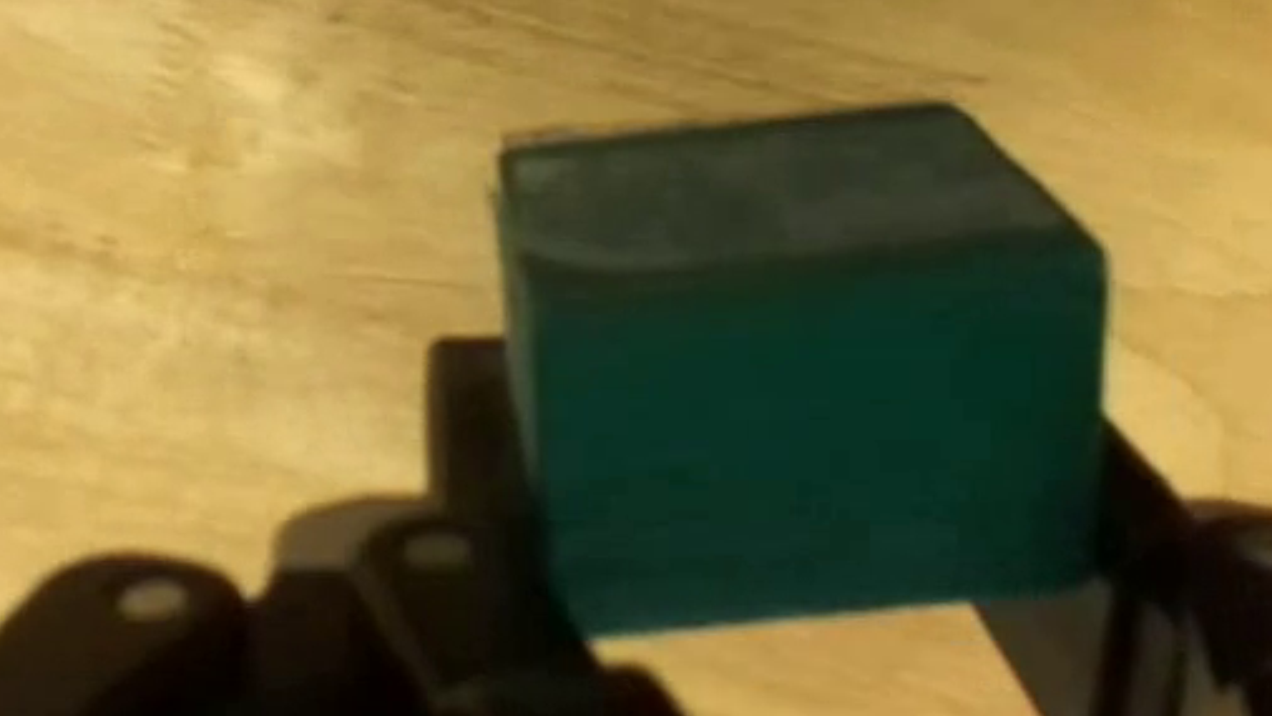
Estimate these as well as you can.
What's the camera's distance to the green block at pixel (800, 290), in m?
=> around 0.126 metres
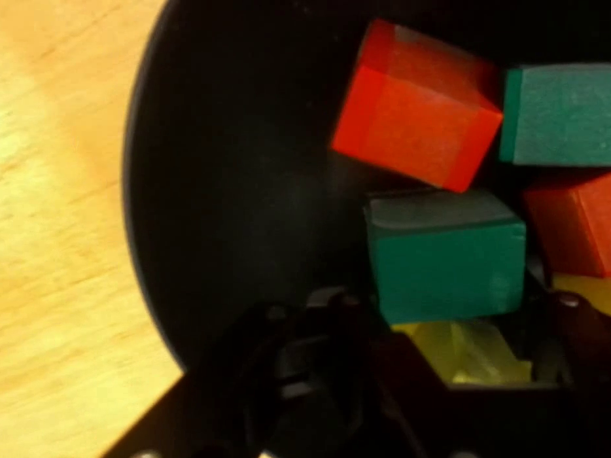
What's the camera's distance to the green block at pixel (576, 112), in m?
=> around 0.116 metres
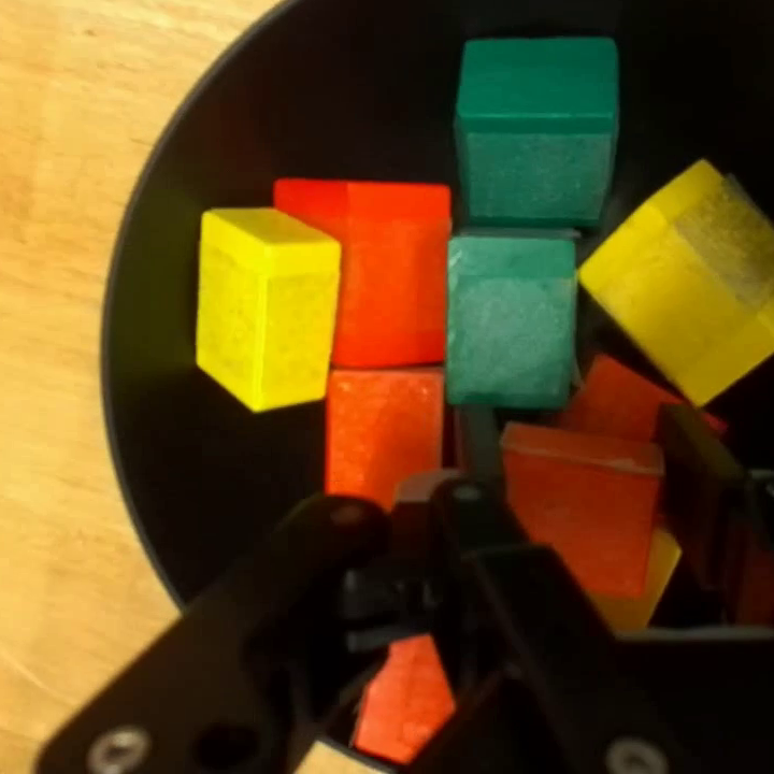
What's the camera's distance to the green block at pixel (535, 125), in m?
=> around 0.166 metres
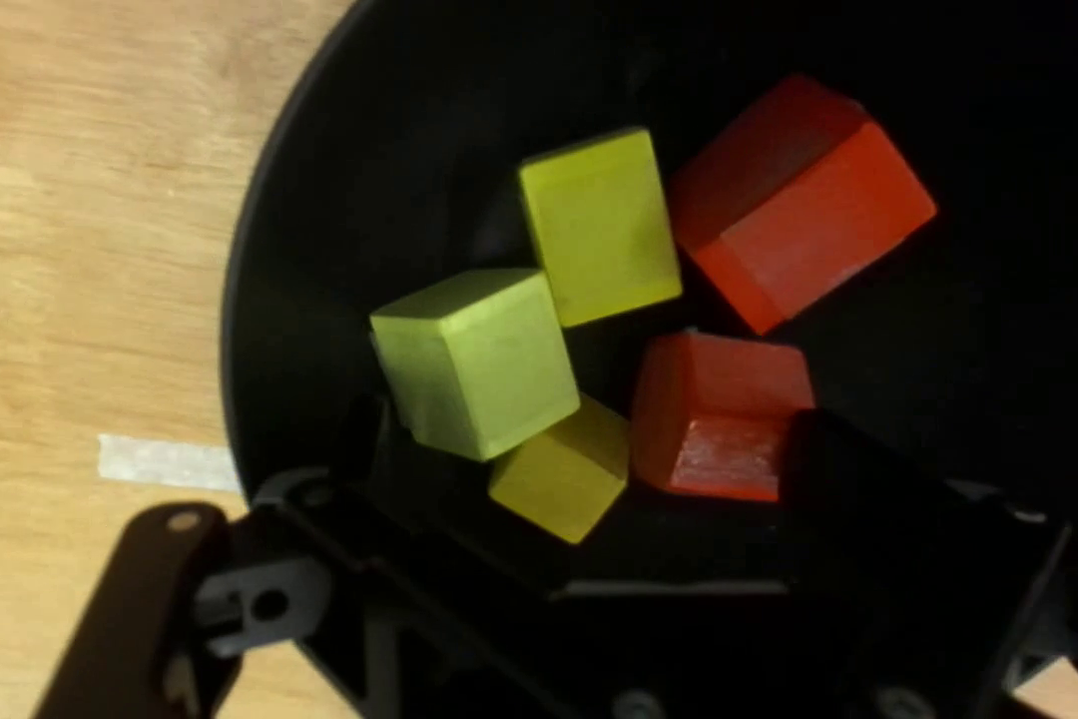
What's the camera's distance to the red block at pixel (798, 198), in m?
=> around 0.137 metres
